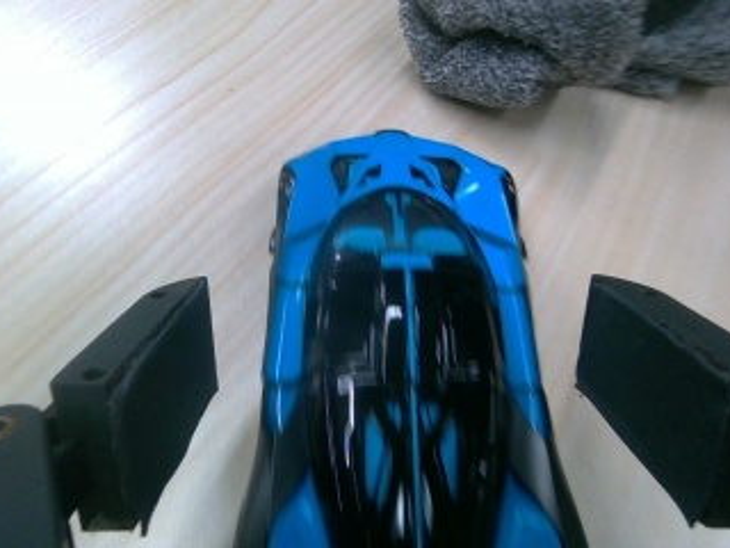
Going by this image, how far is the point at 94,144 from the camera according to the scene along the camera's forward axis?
177mm

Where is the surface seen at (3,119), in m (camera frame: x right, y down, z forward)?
(-0.136, -0.058, 0.181)

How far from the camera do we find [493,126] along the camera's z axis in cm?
19.3

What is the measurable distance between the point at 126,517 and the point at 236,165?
0.132 m

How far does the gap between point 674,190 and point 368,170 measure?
11.6cm

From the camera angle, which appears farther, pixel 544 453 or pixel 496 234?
pixel 496 234

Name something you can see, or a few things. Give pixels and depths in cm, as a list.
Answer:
- car (402, 343): 10.7 cm

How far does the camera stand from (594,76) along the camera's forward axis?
17.0cm

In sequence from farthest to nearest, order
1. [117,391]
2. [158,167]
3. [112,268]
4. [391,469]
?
1. [158,167]
2. [112,268]
3. [391,469]
4. [117,391]

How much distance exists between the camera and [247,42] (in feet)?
0.696

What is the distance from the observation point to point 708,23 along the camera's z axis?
0.638ft

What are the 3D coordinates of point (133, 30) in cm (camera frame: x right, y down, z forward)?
(-10.1, -10.6, 21.2)

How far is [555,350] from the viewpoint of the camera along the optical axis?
14.6 centimetres

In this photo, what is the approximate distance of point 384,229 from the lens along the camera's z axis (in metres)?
0.127

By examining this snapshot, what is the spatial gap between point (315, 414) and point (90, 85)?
17.1cm

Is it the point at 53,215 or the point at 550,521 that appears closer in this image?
the point at 550,521

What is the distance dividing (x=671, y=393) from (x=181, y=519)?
4.25 inches

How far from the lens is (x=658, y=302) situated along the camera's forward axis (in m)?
0.086
